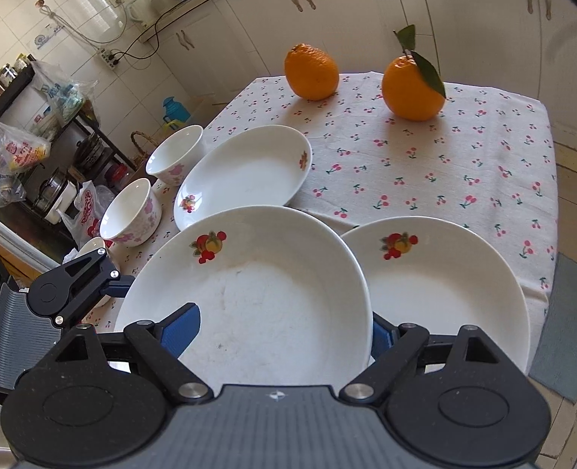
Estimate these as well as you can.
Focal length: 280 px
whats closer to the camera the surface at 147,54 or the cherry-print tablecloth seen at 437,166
The cherry-print tablecloth seen at 437,166 is closest.
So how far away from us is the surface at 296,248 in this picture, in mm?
Depth: 161 millimetres.
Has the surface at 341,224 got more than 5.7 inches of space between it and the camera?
Yes.
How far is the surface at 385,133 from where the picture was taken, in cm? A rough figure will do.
Around 31 centimetres.
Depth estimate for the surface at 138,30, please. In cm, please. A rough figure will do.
It's about 129 centimetres away.
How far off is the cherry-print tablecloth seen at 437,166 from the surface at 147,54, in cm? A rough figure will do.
About 195 centimetres, straight-line.
